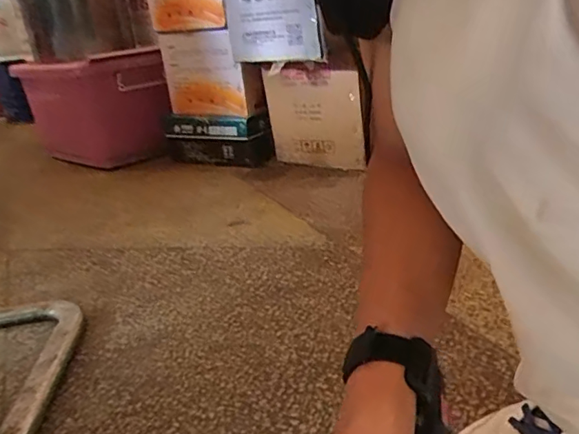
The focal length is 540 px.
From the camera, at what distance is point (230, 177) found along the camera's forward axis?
1332mm

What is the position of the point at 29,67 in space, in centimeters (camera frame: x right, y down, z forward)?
(-72.4, -41.9, 156.5)

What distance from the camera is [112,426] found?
0.602 meters

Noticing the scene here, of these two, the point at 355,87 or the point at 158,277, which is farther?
the point at 355,87

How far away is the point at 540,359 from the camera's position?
1.095 ft

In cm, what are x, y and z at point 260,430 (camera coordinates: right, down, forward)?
(-2.9, 22.2, 56.6)

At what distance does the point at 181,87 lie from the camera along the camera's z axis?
1454 mm

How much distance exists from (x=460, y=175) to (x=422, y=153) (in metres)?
0.027

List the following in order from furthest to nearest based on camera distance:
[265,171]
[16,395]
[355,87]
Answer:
[265,171]
[355,87]
[16,395]

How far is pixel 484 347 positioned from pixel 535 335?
0.336m

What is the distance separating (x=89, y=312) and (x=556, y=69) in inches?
30.09

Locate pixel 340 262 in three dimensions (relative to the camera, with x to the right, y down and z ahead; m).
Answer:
(0.084, 0.074, 0.882)

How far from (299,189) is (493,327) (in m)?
0.649

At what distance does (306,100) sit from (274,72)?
0.104 meters

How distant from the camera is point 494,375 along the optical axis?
0.593m

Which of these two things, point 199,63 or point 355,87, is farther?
point 199,63

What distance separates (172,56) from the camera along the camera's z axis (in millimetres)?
1424

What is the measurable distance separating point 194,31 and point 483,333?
3.380ft

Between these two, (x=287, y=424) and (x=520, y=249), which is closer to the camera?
(x=520, y=249)

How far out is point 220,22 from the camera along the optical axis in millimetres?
1314

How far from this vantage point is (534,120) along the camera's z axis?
23.2 centimetres

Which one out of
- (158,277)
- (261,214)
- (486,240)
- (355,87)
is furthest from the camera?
(355,87)

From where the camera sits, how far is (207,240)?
1020mm
